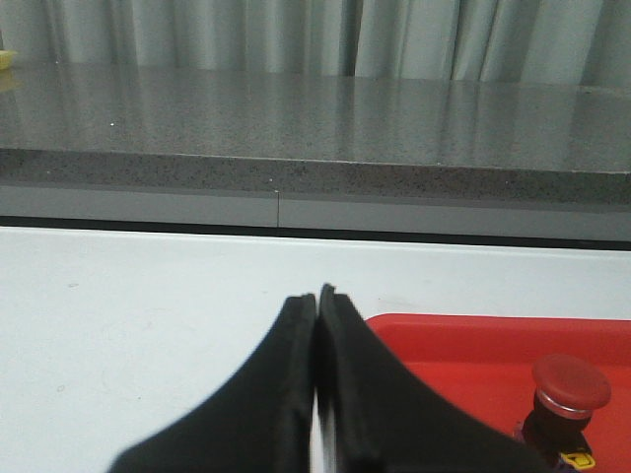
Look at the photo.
- Is it the point at (23, 70) or the point at (269, 254) that's farther from the camera? Reply in plain English.
- the point at (23, 70)
- Is it the point at (93, 399) or the point at (263, 44) that's farther from the camera? Reply in plain English.
- the point at (263, 44)
- Is it the point at (298, 51) or the point at (278, 340) that's farther from the camera? Reply in plain English.
- the point at (298, 51)
